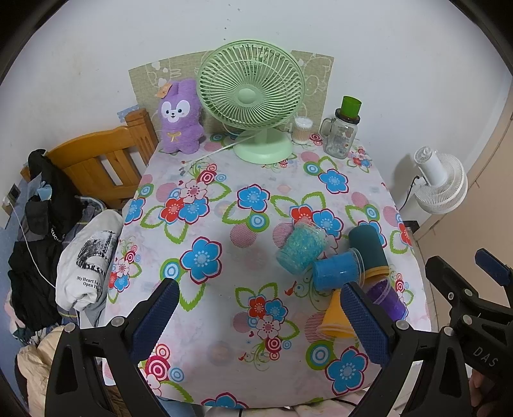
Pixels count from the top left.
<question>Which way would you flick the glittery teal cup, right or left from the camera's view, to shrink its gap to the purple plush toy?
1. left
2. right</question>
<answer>1. left</answer>
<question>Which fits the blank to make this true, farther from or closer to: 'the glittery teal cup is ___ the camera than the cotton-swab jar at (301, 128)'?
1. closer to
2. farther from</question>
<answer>1. closer to</answer>
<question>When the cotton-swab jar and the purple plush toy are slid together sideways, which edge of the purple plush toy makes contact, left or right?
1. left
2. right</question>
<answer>2. right</answer>
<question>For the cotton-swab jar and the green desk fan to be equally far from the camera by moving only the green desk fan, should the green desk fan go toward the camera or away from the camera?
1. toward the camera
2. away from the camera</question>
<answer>2. away from the camera</answer>
